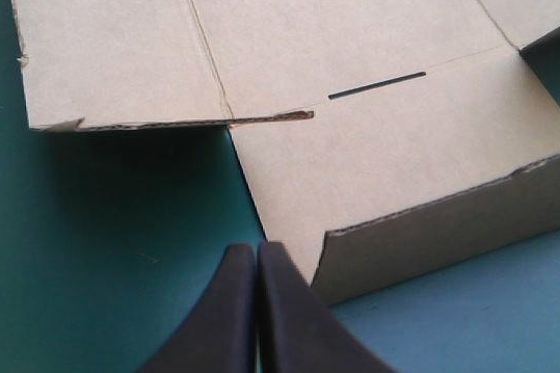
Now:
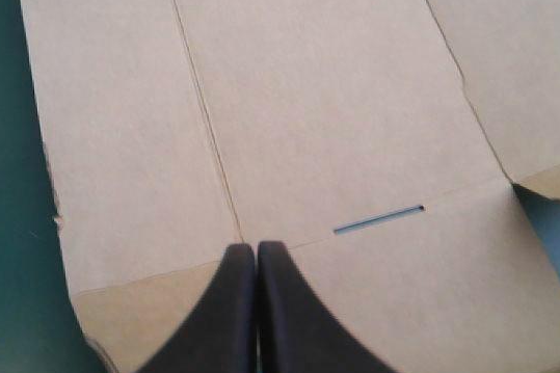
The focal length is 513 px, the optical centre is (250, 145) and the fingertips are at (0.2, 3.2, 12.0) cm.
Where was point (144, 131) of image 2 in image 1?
[122, 0]
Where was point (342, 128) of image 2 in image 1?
[334, 7]
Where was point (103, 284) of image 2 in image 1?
[70, 121]
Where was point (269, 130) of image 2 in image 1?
[257, 10]
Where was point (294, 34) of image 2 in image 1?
out of view
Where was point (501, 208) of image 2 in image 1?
[508, 71]
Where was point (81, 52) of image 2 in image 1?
out of view
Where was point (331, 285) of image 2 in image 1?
[327, 143]
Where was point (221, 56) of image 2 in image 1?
out of view
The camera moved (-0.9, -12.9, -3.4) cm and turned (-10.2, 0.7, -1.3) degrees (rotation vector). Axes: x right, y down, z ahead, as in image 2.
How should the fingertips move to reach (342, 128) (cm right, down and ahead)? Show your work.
Match in image 1: (334, 7)
Lens distortion: small
Corrected for the turn = (334, 7) rotated by (10.2, -0.7, 1.3) degrees = (337, -95)
Disparity in y = -95 − 128 = -223 px
Pixels from centre = -95 − 145 = -240 px
Depth = (focal length × move down − pixels from centre × move ahead) / disparity = (513 × (-12.9) − (-240) × (-3.4)) / (-223) = (-6617.7 − 816) / (-223) = -7433.7 / (-223) = 33.3 cm
Right of the camera = (x − centre x) × depth / focal length = (342 − 250) × 33.3 / 513 = 6.0 cm
Down from the camera = (y − centre y) × depth / focal length = (128 − 145) × 33.3 / 513 = -1.1 cm
Offset = (right, down, depth) − fingertips = (6.0, -1.1, 33.3) − (0.2, 3.2, 12.0) = (5.8, -4.3, 21.3) cm
Between the fingers? no
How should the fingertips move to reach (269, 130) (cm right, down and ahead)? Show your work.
Match in image 1: (257, 10)
Lens distortion: small
Corrected for the turn = (257, 10) rotated by (10.2, -0.7, 1.3) degrees = (255, -93)
Disparity in y = -93 − 130 = -223 px
Pixels from centre = -93 − 145 = -238 px
Depth = (focal length × move down − pixels from centre × move ahead) / disparity = (513 × (-12.9) − (-238) × (-3.4)) / (-223) = (-6617.7 − 809.2) / (-223) = -7426.9 / (-223) = 33.3 cm
Right of the camera = (x − centre x) × depth / focal length = (269 − 250) × 33.3 / 513 = 1.2 cm
Down from the camera = (y − centre y) × depth / focal length = (130 − 145) × 33.3 / 513 = -1.0 cm
Offset = (right, down, depth) − fingertips = (1.2, -1.0, 33.3) − (0.2, 3.2, 12.0) = (1.0, -4.2, 21.3) cm
Between the fingers? no
